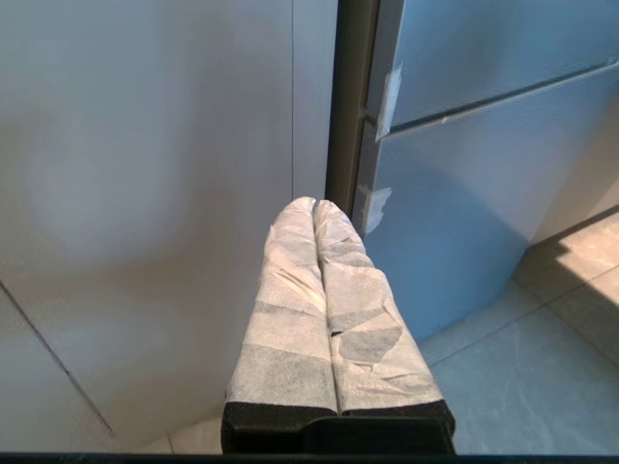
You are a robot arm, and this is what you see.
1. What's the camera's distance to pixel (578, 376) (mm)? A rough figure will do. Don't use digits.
One thousand two hundred eighty-one millimetres
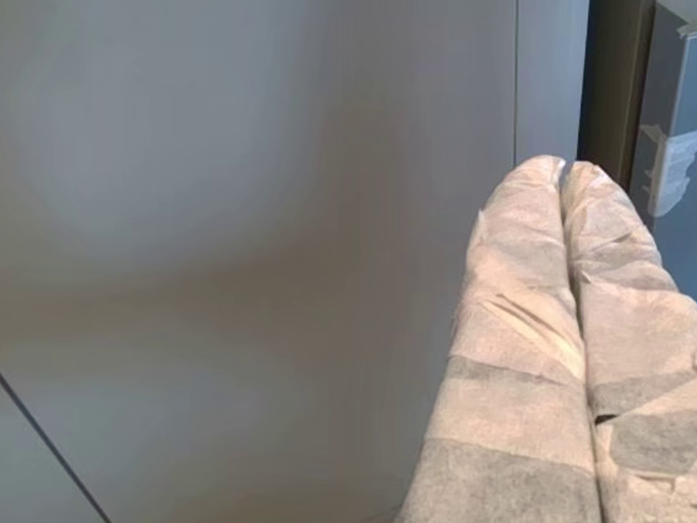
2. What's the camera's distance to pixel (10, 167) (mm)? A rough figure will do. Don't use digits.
Five hundred seventy-three millimetres
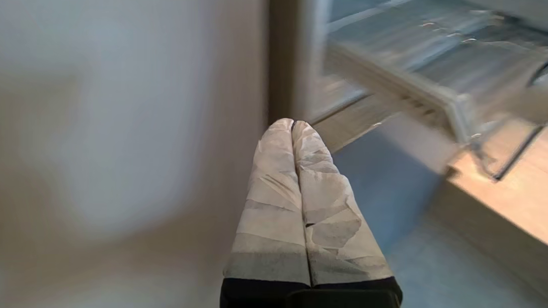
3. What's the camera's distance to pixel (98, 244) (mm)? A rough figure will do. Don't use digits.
Four hundred twenty-nine millimetres
